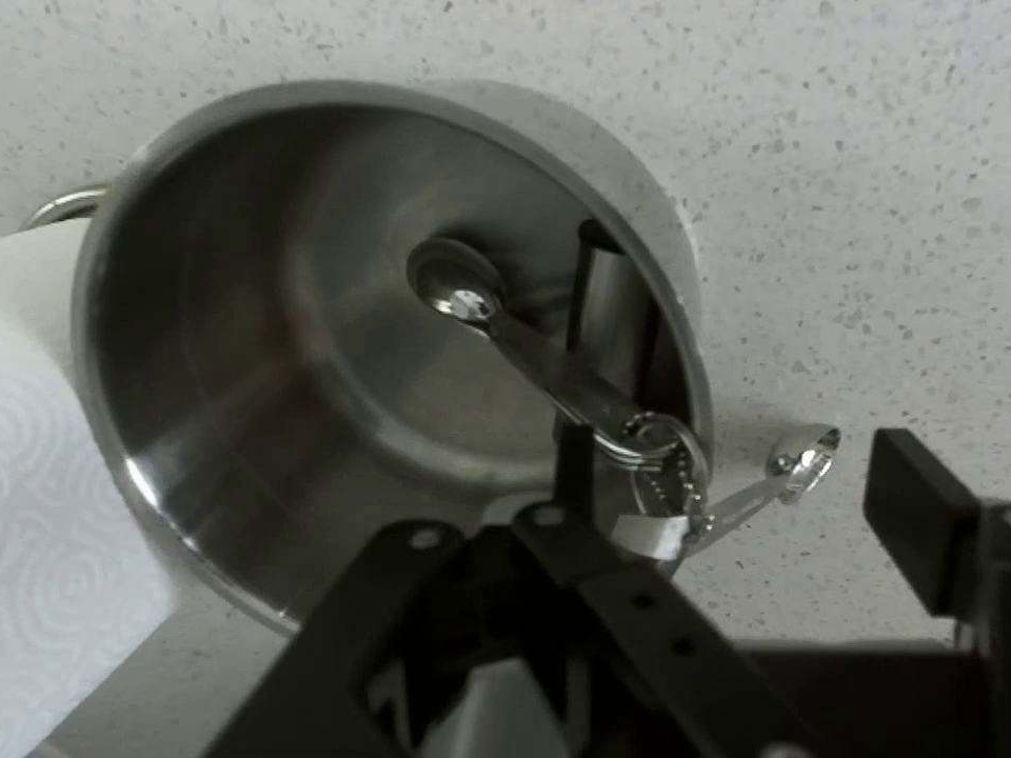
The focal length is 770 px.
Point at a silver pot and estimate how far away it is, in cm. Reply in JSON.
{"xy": [310, 417], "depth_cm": 28.7}
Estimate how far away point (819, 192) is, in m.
0.257
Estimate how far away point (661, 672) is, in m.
0.081
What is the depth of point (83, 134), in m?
0.292
